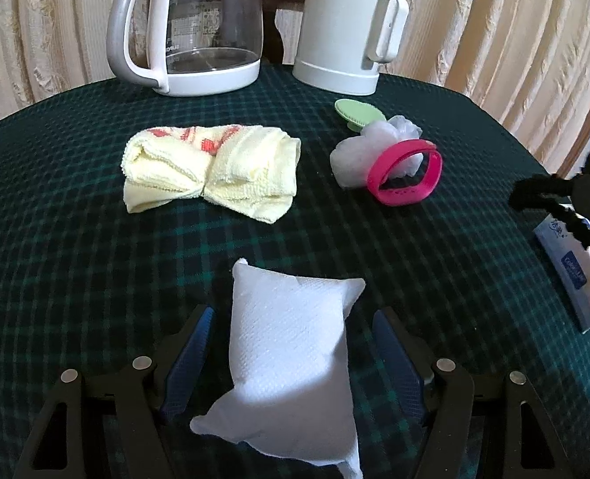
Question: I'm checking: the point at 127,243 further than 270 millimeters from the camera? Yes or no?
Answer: No.

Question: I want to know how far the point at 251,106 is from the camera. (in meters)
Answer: 0.26 meters.

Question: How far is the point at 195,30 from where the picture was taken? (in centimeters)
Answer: 21 centimeters.

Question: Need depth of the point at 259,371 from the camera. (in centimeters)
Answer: 9 centimeters.

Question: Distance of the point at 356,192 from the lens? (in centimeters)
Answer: 19 centimeters.

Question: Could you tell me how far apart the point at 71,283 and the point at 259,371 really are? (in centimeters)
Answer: 12 centimeters.

